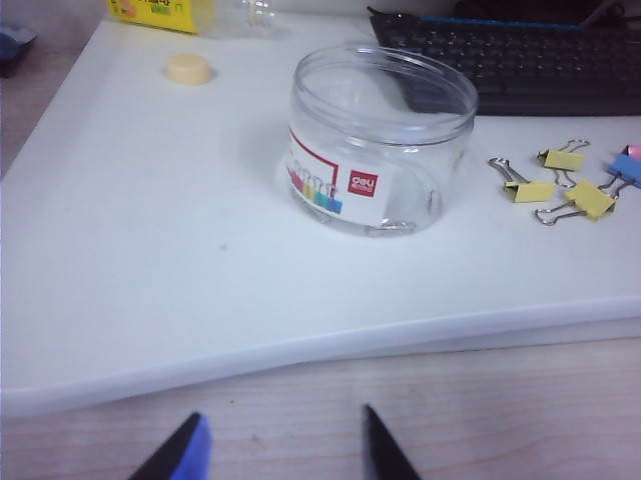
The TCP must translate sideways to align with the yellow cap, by 0.105 m left.
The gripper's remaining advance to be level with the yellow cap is 0.310 m.
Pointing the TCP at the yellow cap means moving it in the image up.
